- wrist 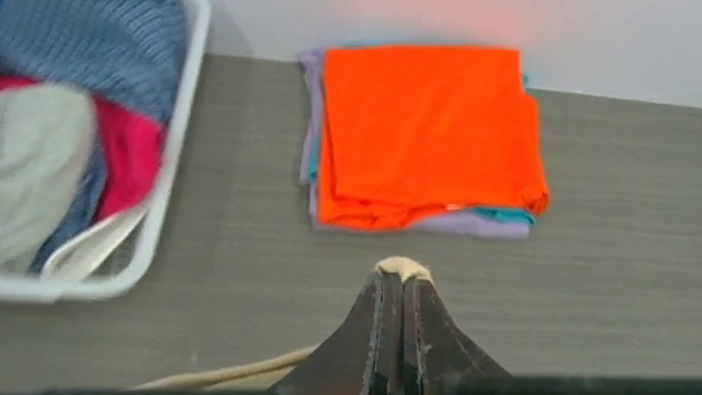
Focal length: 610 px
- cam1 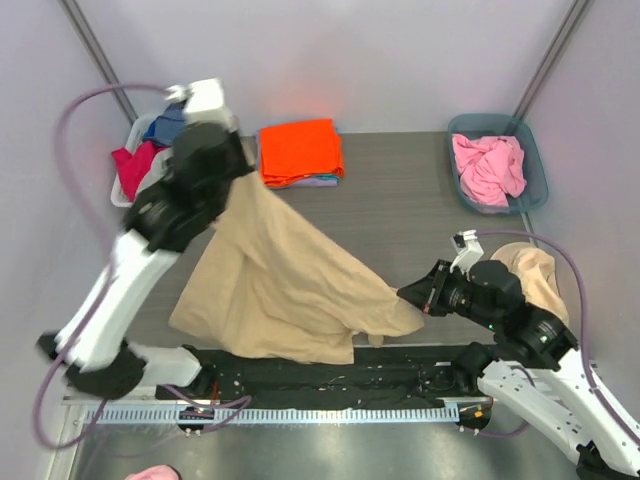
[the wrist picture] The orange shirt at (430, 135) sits 646 mm from the camera.
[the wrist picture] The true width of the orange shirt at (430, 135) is 255 mm.
